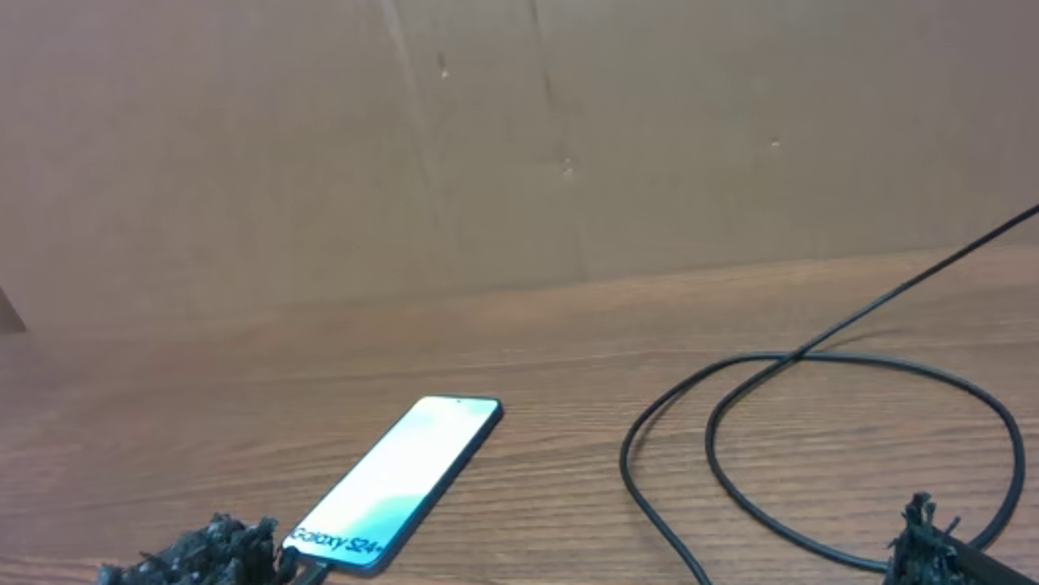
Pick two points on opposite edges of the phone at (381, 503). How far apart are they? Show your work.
Actual span ≈ 15.4 cm
Opposite edges: (327, 561), (482, 399)
Span in the image = sqrt((482 - 327)^2 + (561 - 399)^2) = 224 px
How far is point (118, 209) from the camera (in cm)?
75.0
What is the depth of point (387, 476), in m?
0.418
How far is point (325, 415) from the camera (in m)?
0.522
